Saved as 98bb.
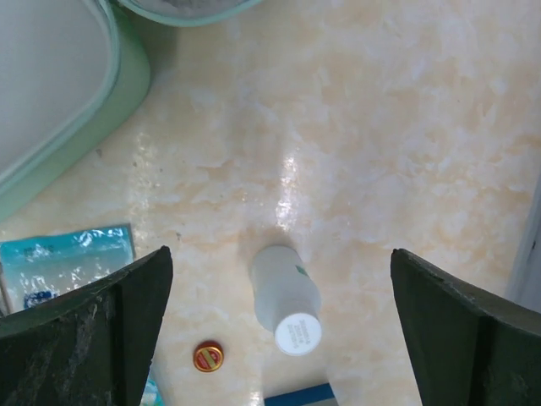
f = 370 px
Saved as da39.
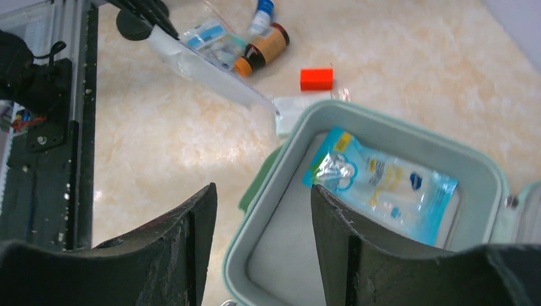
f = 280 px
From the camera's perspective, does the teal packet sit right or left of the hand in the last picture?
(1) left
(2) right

(2)

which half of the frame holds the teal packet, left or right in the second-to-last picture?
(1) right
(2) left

(2)

